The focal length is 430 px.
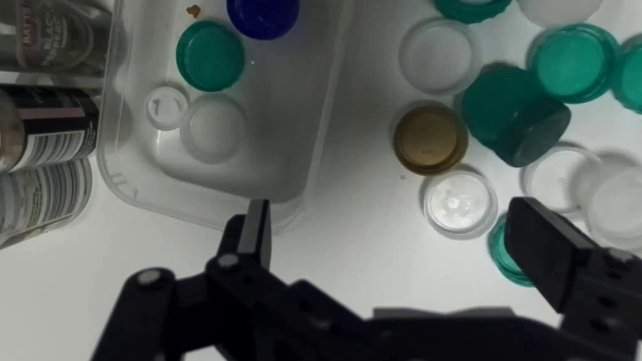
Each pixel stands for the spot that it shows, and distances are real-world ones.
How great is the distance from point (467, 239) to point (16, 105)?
0.240m

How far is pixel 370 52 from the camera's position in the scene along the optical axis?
244mm

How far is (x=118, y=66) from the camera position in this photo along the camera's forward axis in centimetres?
26.6

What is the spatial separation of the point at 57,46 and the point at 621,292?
247mm

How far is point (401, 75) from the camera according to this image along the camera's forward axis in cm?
24.5

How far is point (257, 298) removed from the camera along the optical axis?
9.8 cm

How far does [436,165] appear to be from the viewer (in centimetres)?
24.7

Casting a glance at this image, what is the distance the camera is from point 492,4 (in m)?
0.214

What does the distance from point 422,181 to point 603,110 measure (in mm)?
100

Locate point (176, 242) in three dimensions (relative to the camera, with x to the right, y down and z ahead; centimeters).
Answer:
(-9.6, 4.1, 28.6)

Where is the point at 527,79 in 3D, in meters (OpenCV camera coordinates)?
(0.103, -0.050, 0.218)

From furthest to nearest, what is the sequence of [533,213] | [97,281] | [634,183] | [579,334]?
[97,281], [634,183], [533,213], [579,334]

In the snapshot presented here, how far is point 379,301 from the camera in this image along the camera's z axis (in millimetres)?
271

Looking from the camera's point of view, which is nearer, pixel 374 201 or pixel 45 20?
pixel 45 20

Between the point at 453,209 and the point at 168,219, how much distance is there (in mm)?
180

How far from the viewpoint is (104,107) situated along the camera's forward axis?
0.769ft

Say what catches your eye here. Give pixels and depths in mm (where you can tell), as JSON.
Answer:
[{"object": "brown cap", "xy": [431, 139], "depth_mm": 245}, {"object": "green cap", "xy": [501, 253]}, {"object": "small white cap", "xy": [166, 107], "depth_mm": 259}, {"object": "clear-white cap", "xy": [459, 204]}, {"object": "clear cap", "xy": [214, 128]}, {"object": "clear plastic container", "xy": [285, 95]}]

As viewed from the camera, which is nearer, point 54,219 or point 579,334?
point 579,334
